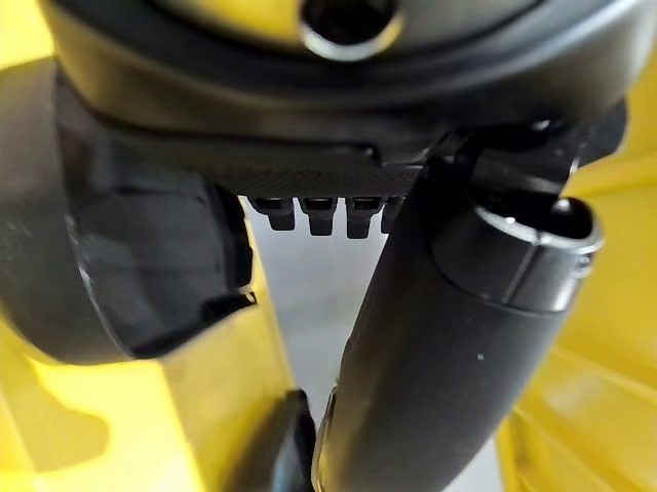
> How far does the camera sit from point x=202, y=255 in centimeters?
Roughly 13.0 centimetres.
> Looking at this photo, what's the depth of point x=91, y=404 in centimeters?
Maybe 12.7 centimetres.
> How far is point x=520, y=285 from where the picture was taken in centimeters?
That's 5.2 centimetres.
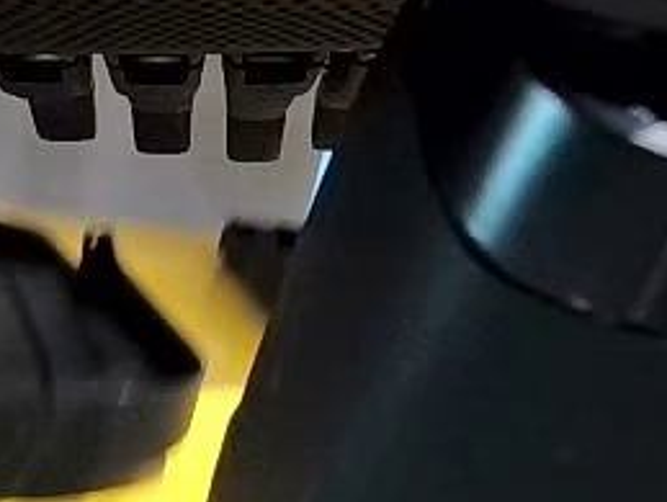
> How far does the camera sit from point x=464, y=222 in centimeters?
Roughly 5.6 centimetres.
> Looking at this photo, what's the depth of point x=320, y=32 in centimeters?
Maybe 8.6 centimetres.
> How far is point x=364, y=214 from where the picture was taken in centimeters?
That's 6.3 centimetres.
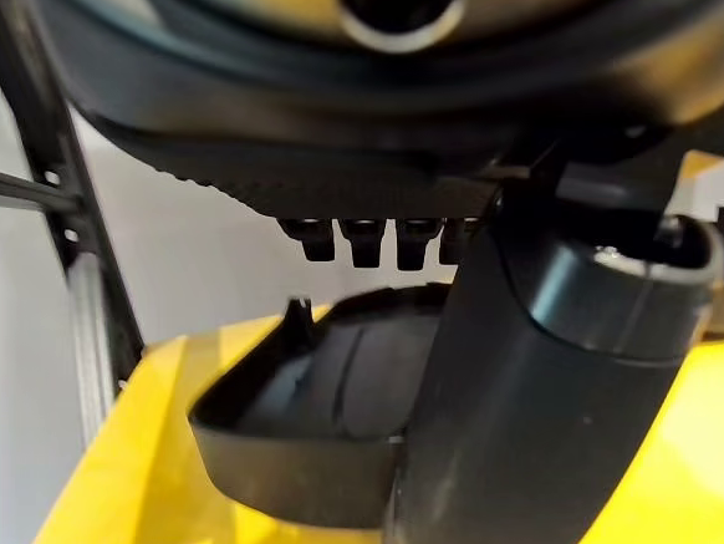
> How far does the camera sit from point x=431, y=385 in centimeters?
Roughly 6.9 centimetres.
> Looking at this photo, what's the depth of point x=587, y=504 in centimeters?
Maybe 5.6 centimetres.
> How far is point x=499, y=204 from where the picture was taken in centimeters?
That's 5.7 centimetres.
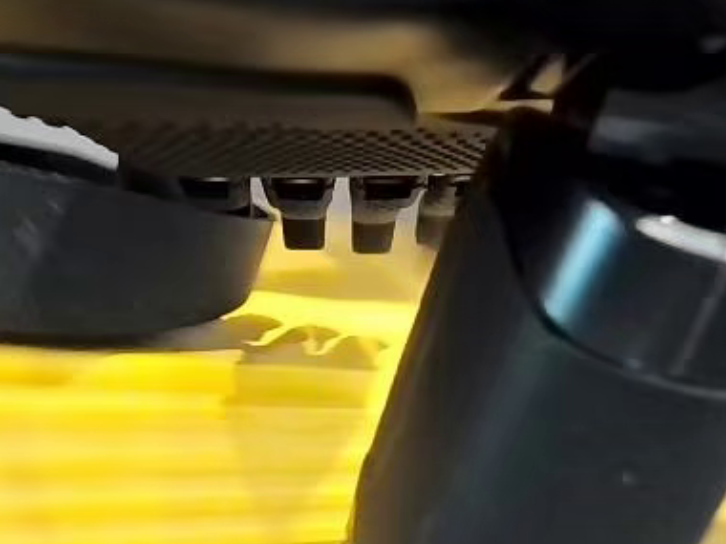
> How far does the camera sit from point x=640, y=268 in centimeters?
Roughly 5.2 centimetres.
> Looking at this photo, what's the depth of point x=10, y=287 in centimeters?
Maybe 14.2 centimetres.
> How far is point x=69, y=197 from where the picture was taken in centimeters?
That's 14.0 centimetres.
